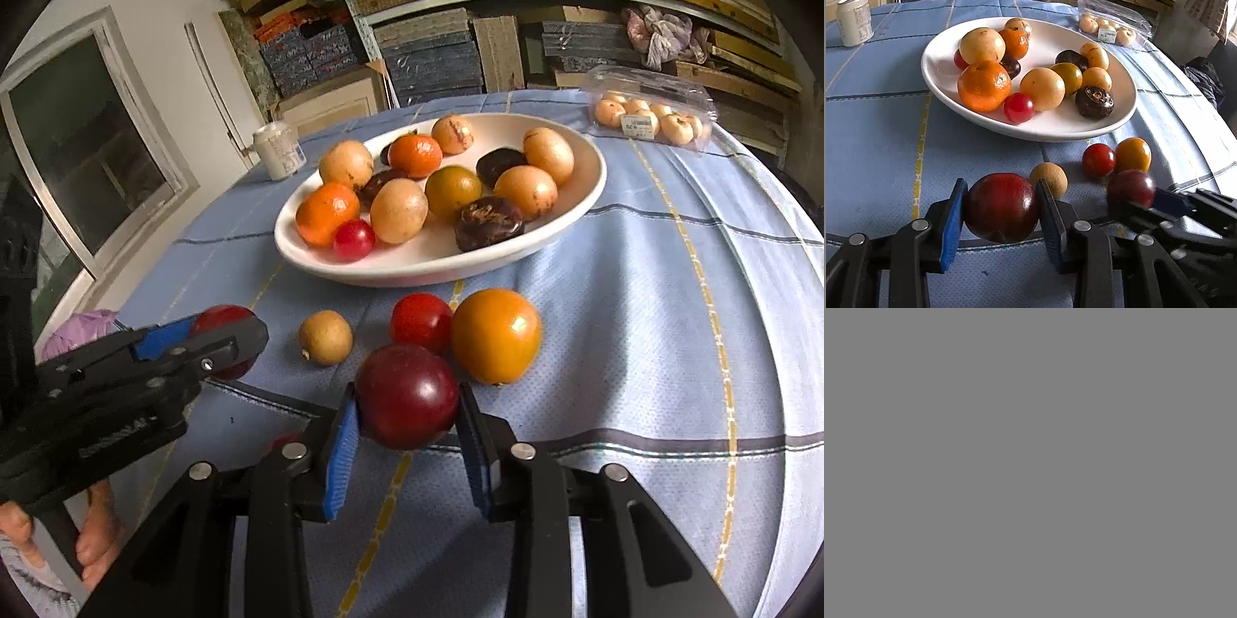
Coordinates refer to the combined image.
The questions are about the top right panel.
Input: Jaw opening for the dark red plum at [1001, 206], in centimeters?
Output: For the dark red plum at [1001, 206], the width is 3.6 cm.
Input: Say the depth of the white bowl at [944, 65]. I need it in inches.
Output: The z-distance from the camera to the white bowl at [944, 65] is 9.6 in.
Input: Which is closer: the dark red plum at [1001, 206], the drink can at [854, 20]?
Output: Looking at the dark red plum at [1001, 206] and the drink can at [854, 20], what sits nearer the lens is the dark red plum.
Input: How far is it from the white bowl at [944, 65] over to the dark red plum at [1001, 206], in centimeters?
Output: A string stretched from the white bowl at [944, 65] to the dark red plum at [1001, 206] would measure 19.6 cm.
